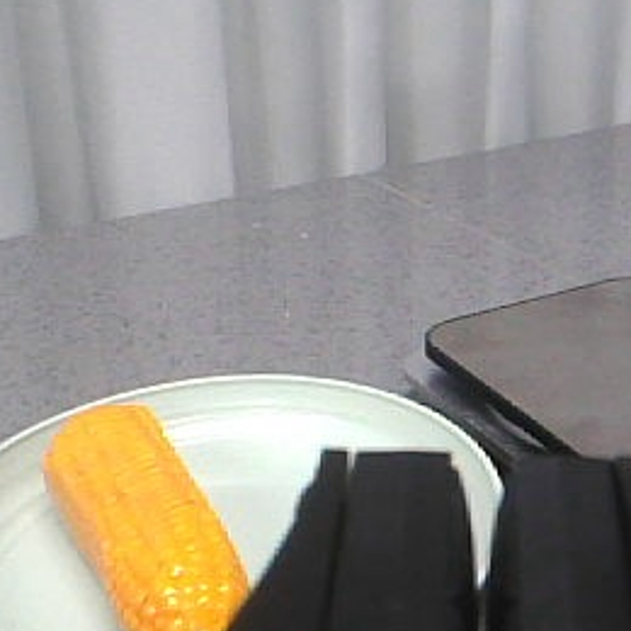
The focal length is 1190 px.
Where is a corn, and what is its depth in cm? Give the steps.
Pixel: (141, 523)
Endpoints: (92, 565), (207, 503)
Apparent size = √((207 − 92)² + (565 − 503)²) = 131 px
Real size ≈ 4.1 cm
Depth = focal length × real size ÷ apparent size = 1190 × 4.1 ÷ 131 = 37.2 cm
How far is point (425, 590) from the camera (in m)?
0.091
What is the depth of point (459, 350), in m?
0.508
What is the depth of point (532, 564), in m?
0.098
